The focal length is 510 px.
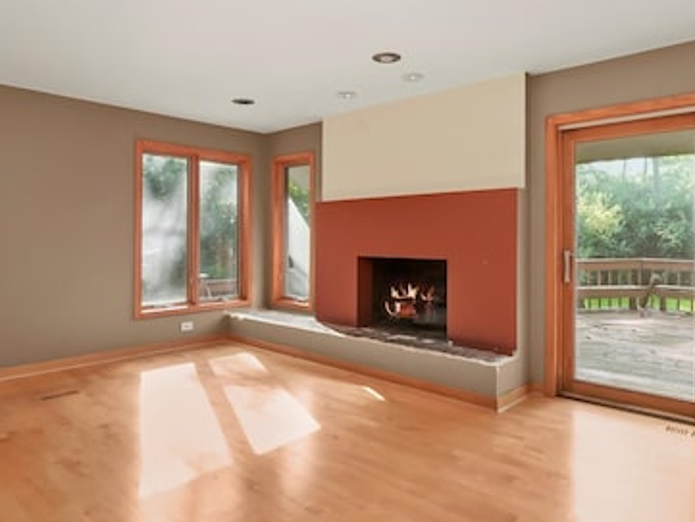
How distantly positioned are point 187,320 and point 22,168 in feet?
7.27

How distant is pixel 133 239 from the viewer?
5.32 metres

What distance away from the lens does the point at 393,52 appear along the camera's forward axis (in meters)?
3.58

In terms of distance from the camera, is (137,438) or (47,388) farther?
(47,388)

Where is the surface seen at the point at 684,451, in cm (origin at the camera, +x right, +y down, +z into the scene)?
(197, 111, 299)

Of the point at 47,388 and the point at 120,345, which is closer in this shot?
the point at 47,388

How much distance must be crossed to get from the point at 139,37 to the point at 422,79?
217 centimetres

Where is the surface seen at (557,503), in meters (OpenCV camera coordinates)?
(0.98, 1.13, 2.42)

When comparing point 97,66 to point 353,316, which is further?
point 353,316

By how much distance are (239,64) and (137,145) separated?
78.3 inches

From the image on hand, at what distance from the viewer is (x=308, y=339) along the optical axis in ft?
16.7

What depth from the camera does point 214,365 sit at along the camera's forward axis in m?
4.97

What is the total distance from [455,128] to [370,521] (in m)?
3.24

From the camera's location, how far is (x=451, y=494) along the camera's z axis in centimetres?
252

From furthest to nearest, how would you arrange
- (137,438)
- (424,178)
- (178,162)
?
(178,162) > (424,178) > (137,438)

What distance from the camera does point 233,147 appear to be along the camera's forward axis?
6.10 metres

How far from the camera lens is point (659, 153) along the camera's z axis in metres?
3.59

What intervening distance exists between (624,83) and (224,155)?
13.9 ft

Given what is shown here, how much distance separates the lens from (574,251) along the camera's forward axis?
3.97 meters

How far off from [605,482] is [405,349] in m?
1.91

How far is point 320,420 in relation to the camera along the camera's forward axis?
3.50 metres

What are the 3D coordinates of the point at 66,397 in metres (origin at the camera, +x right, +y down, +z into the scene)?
(-2.18, 1.05, 4.03)

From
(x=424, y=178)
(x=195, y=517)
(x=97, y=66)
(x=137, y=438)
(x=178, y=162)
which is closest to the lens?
(x=195, y=517)
